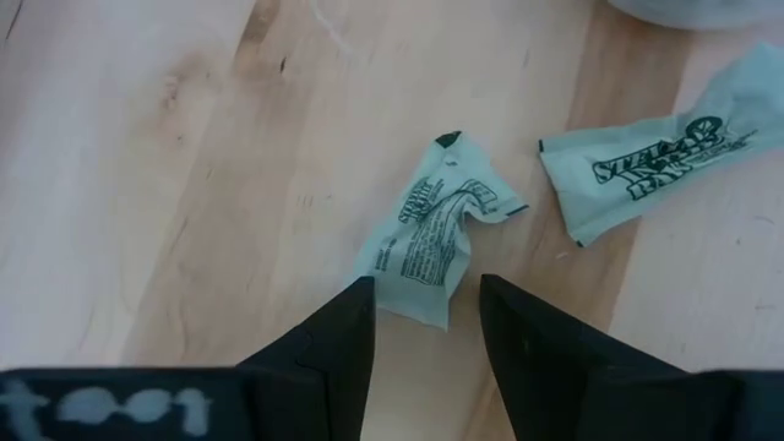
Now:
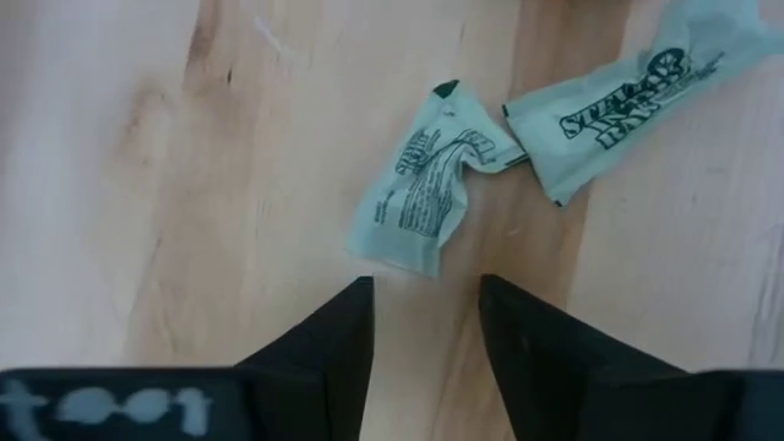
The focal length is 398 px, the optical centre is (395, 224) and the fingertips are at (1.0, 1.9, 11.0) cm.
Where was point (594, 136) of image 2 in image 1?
[625, 185]
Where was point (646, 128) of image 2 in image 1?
[679, 184]
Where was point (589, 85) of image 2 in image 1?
[629, 135]
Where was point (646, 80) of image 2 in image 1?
[682, 141]
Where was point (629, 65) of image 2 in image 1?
[669, 124]
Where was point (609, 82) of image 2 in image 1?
[647, 136]
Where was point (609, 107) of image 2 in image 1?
[641, 160]
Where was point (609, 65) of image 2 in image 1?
[651, 120]
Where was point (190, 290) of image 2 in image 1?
[208, 286]
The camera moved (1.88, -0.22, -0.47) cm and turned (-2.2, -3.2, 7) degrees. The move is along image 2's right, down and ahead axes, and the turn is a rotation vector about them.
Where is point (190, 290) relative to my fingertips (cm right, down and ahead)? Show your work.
In image 1: (208, 286)
Lens distortion: small
Without the rotation = (208, 286) rotated by (2.2, 3.2, -7) degrees = (243, 289)
Disparity in x = 243 - 190 = 53 px
Pixels from centre = 243 - 395 = -152 px
Depth = (focal length × move right - pixels from centre × move ahead) / disparity = (398 × 1.88 - (-152) × (-0.47)) / 53 = (748.24 - 71.44) / 53 = 676.8 / 53 = 12.8 cm
Right of the camera = (x - centre x) × depth / focal length = (190 - 395) × 12.8 / 398 = -6.6 cm
Down from the camera = (y - centre y) × depth / focal length = (290 - 224) × 12.8 / 398 = 2.1 cm
Offset = (right, down, depth) - fingertips = (-6.6, 2.1, 12.8) - (1.0, 1.9, 11.0) = (-7.6, 0.2, 1.8) cm
Between the fingers? no
